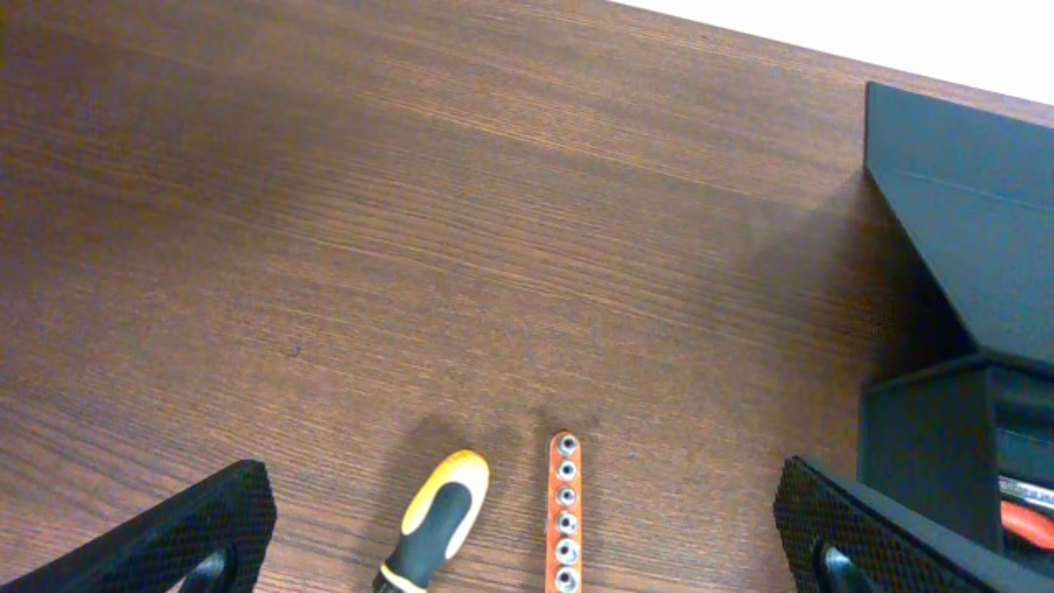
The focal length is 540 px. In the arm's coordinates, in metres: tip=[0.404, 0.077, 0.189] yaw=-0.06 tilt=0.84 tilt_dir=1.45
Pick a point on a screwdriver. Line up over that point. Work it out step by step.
Screwdriver: pixel (435, 519)
Where the gripper would land: (499, 501)
Error right in the image ≈ -0.030 m
Error up in the image ≈ -0.009 m
Image right, in the arm's axes = (cos(yaw), sin(yaw)) = (cos(-0.06), sin(-0.06)) = (0.998, -0.060)
Image up, in the arm's axes = (-sin(yaw), cos(yaw)) = (0.060, 0.998)
Move = error right * image right + error up * image up = -0.030 * (0.998, -0.060) + (-0.009) * (0.060, 0.998) = (-0.030, -0.007) m
New position = tip + move = (0.404, 0.077) + (-0.030, -0.007) = (0.374, 0.070) m
Distance to move = sqrt((-0.030)^2 + (-0.007)^2) = 0.031 m
Lined up to begin with (within 0.02 m)? 0.031 >= 0.02, so no
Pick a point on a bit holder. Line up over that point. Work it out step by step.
Bit holder: pixel (565, 509)
Where the gripper would land: (499, 501)
Error right in the image ≈ 0.032 m
Error up in the image ≈ -0.004 m
Image right, in the arm's axes = (cos(yaw), sin(yaw)) = (cos(-0.06), sin(-0.06)) = (0.998, -0.060)
Image up, in the arm's axes = (-sin(yaw), cos(yaw)) = (0.060, 0.998)
Move = error right * image right + error up * image up = 0.032 * (0.998, -0.060) + (-0.004) * (0.060, 0.998) = (0.032, -0.006) m
New position = tip + move = (0.404, 0.077) + (0.032, -0.006) = (0.436, 0.071) m
Distance to move = sqrt(0.032^2 + (-0.006)^2) = 0.033 m
Lined up to begin with (within 0.02 m)? 0.033 >= 0.02, so no
